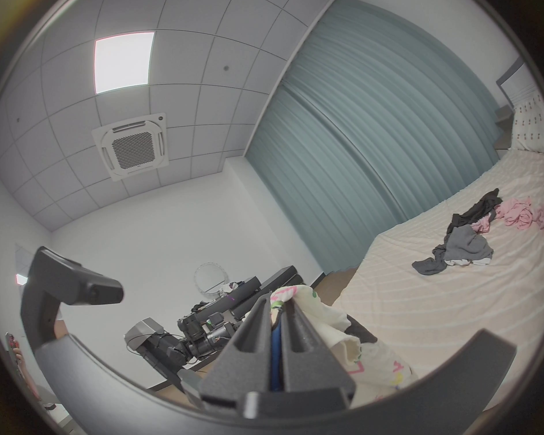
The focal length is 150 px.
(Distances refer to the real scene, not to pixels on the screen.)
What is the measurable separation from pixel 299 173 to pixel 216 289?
2.182 metres

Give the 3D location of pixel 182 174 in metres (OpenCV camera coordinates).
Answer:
(-1.685, -0.809, 2.480)

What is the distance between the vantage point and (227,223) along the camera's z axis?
2.662m

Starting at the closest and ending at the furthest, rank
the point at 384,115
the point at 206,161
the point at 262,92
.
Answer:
the point at 384,115 < the point at 262,92 < the point at 206,161

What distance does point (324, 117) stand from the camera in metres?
1.627

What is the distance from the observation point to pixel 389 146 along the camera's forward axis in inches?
48.53

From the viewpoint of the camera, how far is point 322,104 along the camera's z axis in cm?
156.3

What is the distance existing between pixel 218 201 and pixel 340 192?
214.6 cm

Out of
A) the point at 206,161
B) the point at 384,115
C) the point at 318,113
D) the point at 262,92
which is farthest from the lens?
the point at 206,161

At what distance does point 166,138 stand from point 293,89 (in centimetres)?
193.6

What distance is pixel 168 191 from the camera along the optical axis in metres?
2.419

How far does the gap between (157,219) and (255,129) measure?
236.8cm

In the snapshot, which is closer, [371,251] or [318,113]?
[371,251]

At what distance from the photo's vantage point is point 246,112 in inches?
83.05

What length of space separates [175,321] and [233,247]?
4.839 ft

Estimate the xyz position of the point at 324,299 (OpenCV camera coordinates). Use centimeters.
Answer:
(71.0, 110.7, 181.4)

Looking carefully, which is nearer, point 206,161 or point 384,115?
point 384,115

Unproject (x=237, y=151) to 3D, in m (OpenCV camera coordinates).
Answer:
(-0.706, -1.352, 2.886)

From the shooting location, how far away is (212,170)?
115.44 inches

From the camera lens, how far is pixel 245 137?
8.628 feet

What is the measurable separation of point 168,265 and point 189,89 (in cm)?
240.4

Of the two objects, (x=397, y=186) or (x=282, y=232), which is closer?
(x=397, y=186)

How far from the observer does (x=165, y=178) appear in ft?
7.488
